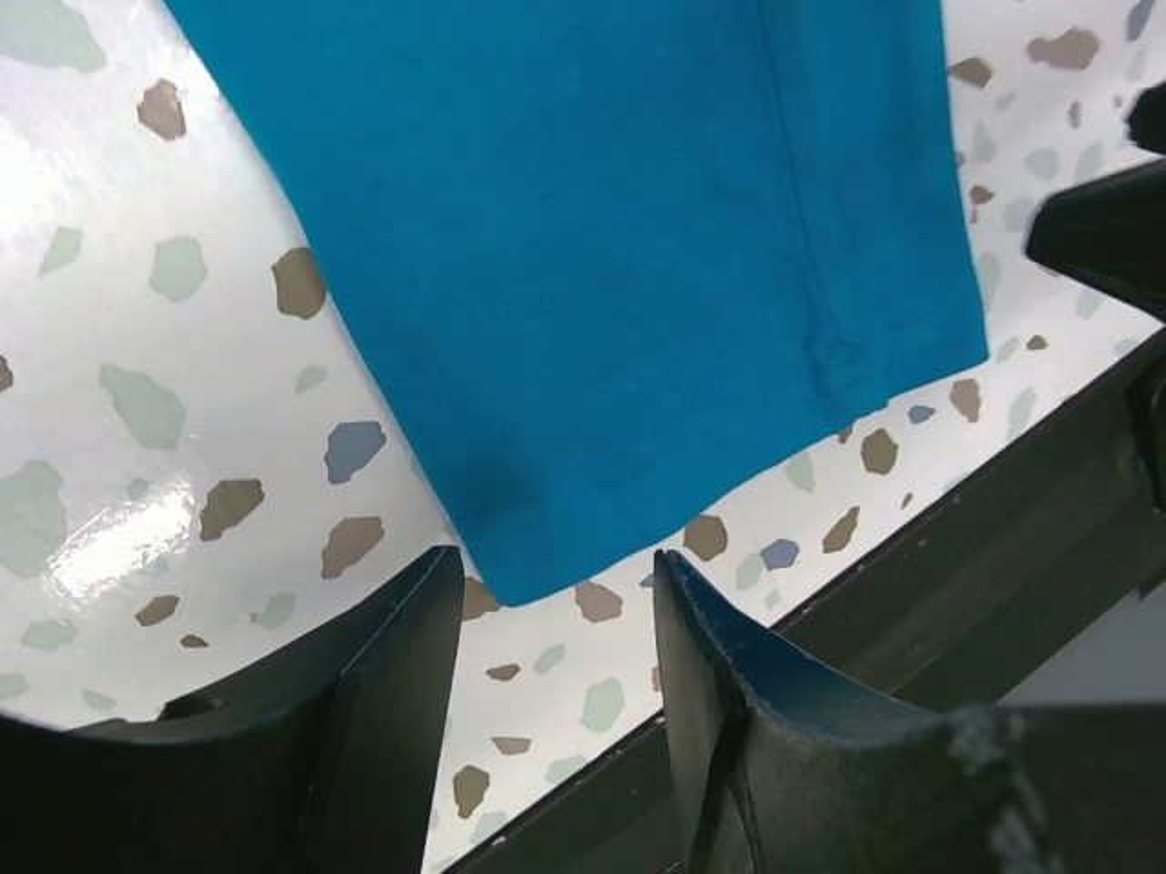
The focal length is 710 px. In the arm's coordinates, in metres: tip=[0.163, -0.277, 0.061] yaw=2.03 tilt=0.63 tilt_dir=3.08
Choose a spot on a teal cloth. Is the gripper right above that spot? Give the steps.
Teal cloth: pixel (638, 244)
Going straight down, the gripper lands at: (498, 478)
Gap right in the image ~ 0.040 m
Gap up in the image ~ 0.061 m
Image right, in the arm's axes = (cos(yaw), sin(yaw)) = (cos(2.03), sin(2.03)) = (-0.443, 0.896)
Image up, in the arm's axes = (-sin(yaw), cos(yaw)) = (-0.896, -0.443)
Move = gap right * image right + gap up * image up = 0.040 * (-0.443, 0.896) + 0.061 * (-0.896, -0.443) = (-0.072, 0.009) m
New position = tip + move = (0.163, -0.277) + (-0.072, 0.009) = (0.091, -0.268) m
Length of the move = sqrt((-0.072)**2 + 0.009**2) = 0.073 m
Lined up (within 0.02 m)? 0.073 >= 0.02, so no
